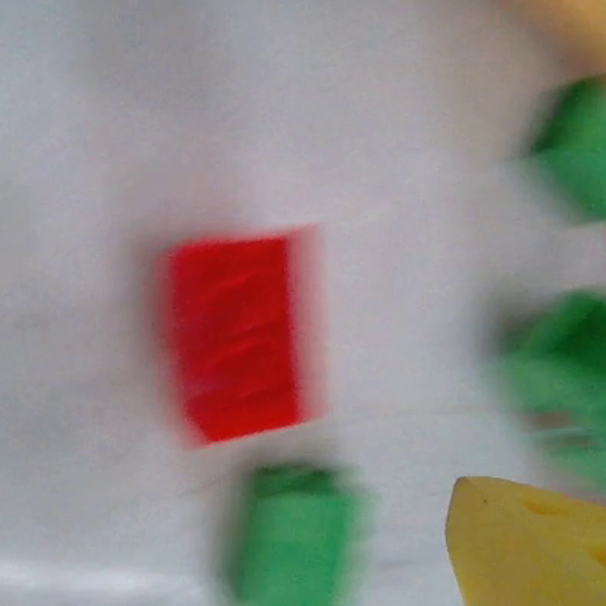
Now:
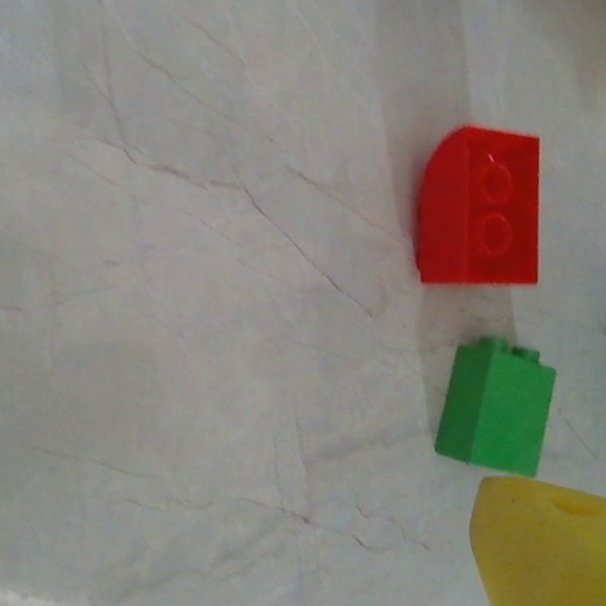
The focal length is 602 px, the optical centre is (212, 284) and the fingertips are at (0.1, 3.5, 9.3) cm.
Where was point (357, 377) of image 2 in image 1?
[99, 543]
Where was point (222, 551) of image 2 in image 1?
out of view
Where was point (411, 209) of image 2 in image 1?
[150, 339]
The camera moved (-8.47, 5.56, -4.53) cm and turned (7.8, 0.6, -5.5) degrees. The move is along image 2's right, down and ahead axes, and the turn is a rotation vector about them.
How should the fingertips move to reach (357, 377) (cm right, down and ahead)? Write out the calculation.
In image 1: (99, 543)
Lens distortion: small
Corrected for the turn = (99, 543) rotated by (-7.8, -0.6, 5.5) degrees = (54, 634)
Parallax in x = 54 − 357 = -303 px
Pixels from centre = 54 − 212 = -158 px
Depth = (focal length × move right − pixels from centre × move ahead) ÷ parallax = (602 × (-8.47) − (-158) × (-4.53)) ÷ (-303) = (-5098.94 − 715.74) ÷ (-303) = -5814.68 ÷ (-303) = 19.2 cm
Right of the camera = (x − centre x) × depth ÷ focal length = (357 − 212) × 19.2 ÷ 602 = 4.6 cm
Down from the camera = (y − centre y) × depth ÷ focal length = (377 − 284) × 19.2 ÷ 602 = 3.0 cm
From the fingertips = (right, down, depth) − fingertips = (4.6, 3.0, 19.2) − (0.1, 3.5, 9.3) = (4.5, -0.5, 9.9) cm
Between the fingers? no
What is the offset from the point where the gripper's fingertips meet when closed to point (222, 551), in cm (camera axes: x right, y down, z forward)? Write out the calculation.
In image 1: out of view, so can't triangulate
Estimated depth ≈ 17.3 cm
Right of the camera = (x − centre x) × depth ÷ focal length = (222 − 212) × 17.3 ÷ 602 = 0.3 cm
Down from the camera = (y − centre y) × depth ÷ focal length = (551 − 284) × 17.3 ÷ 602 = 7.7 cm
From the fingertips = (right, down, depth) − fingertips = (0.3, 7.7, 17.3) − (0.1, 3.5, 9.3) = (0.2, 4.2, 8.0) cm
Between the fingers? no
